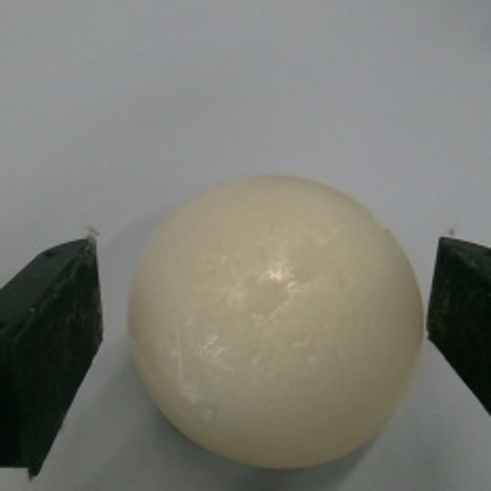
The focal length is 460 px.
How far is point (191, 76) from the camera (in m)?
0.174
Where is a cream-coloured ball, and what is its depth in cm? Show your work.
Location: (275, 301)
Opposite edges: (138, 266), (409, 374)
Size in pixels = √((409 − 138)² + (374 − 266)²) = 292 px
Real size ≈ 6.2 cm
Distance = focal length × real size / size in pixels = 460 × 6.2 / 292 = 9.8 cm
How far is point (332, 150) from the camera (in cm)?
15.8
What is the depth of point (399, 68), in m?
0.177
